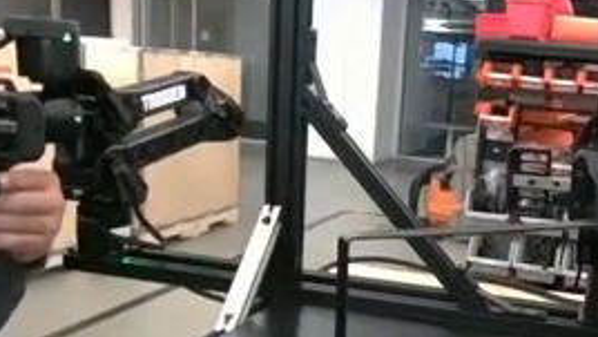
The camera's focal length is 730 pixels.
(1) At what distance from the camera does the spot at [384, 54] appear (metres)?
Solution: 4.78 m.
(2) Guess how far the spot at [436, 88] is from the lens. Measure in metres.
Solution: 4.68 m.
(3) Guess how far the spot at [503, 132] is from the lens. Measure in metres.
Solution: 2.18 m.
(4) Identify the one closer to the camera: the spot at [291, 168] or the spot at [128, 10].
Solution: The spot at [291, 168].
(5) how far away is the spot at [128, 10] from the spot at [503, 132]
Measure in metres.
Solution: 3.41 m.
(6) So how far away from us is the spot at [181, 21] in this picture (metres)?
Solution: 4.95 m.
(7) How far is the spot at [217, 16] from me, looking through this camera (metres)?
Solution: 4.89 m.
